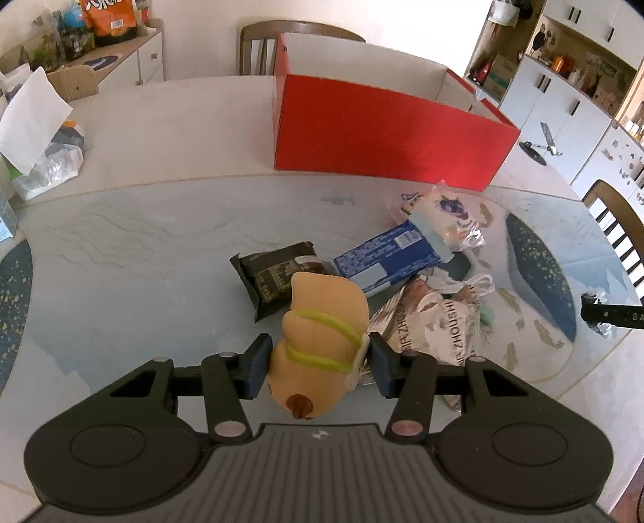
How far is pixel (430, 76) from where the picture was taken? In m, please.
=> 0.401 metres
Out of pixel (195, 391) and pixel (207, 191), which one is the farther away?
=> pixel (207, 191)
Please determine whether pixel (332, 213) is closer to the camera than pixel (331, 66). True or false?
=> true
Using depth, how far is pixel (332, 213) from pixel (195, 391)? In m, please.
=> 0.221 metres
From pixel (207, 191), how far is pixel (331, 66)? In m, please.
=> 0.285 metres
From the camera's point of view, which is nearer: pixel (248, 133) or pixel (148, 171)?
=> pixel (148, 171)
